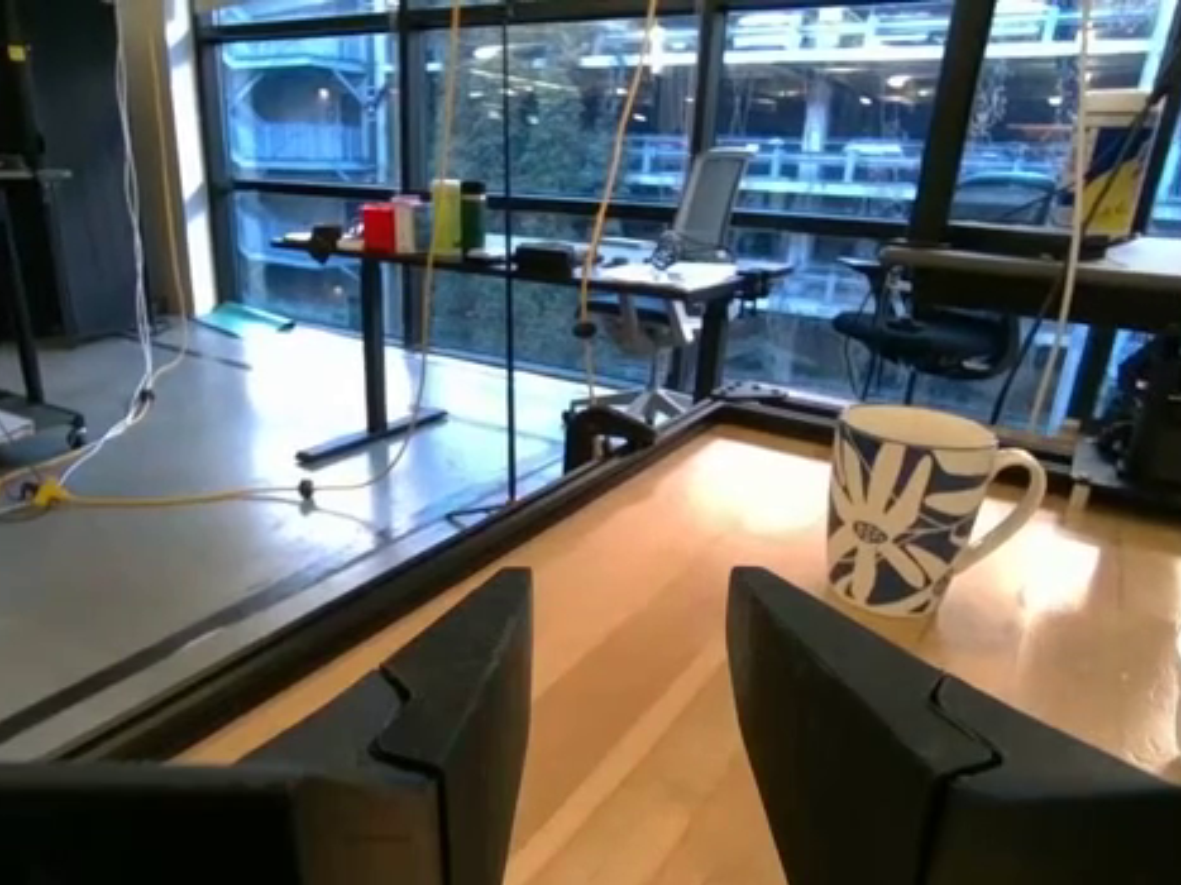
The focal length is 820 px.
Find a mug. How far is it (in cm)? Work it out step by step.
Position in the image: (916, 463)
Endpoints: (928, 610), (943, 414)
Span in the image = √((943 − 928)² + (610 − 414)²) = 197 px
Actual span ≈ 11.5 cm
Distance = focal length × actual span ÷ span in the image = 820 × 11.5 ÷ 197 = 47.9 cm
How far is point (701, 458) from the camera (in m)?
0.725
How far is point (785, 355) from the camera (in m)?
3.322
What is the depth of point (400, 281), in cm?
378.7
